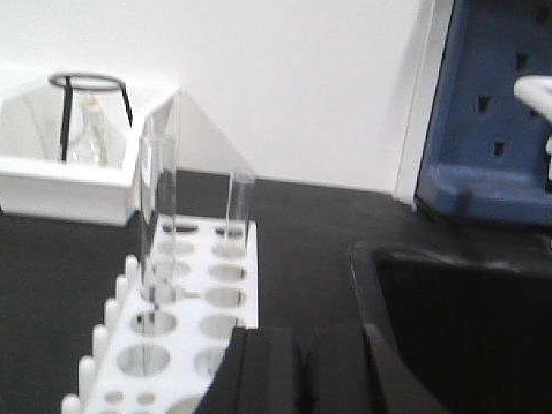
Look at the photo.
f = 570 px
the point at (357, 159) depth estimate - 79.7cm
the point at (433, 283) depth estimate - 61.5cm
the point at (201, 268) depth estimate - 34.0cm
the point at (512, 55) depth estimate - 70.9cm
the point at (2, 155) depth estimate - 58.5cm
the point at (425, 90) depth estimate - 74.7cm
